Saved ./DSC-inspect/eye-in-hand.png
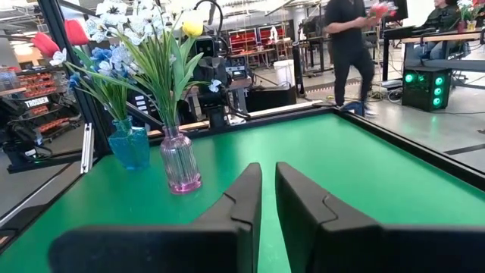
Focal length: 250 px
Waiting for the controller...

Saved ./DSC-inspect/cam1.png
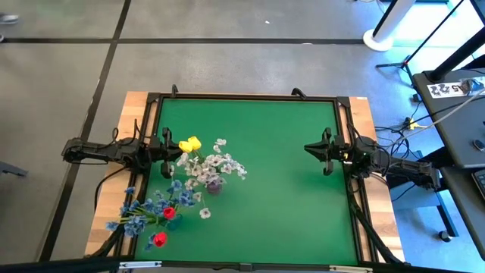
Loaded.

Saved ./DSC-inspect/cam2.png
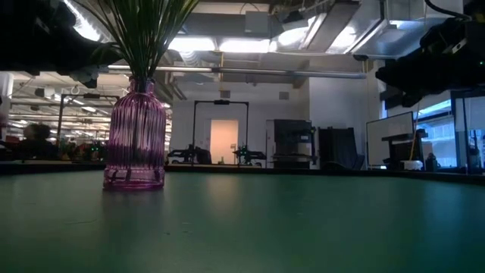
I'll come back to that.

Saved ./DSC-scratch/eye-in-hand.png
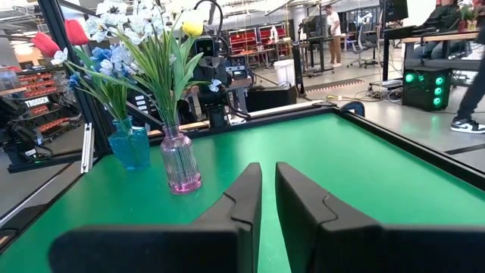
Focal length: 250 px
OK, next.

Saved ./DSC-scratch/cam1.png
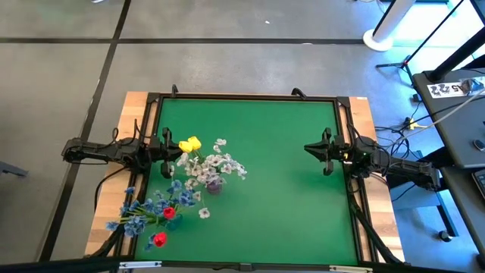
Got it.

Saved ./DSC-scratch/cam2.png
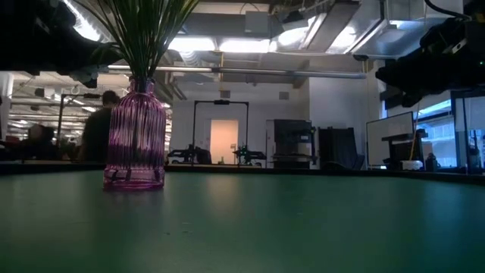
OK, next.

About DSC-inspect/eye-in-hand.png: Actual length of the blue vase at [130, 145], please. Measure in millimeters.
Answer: Physically, the blue vase at [130, 145] is about 121 mm in length.
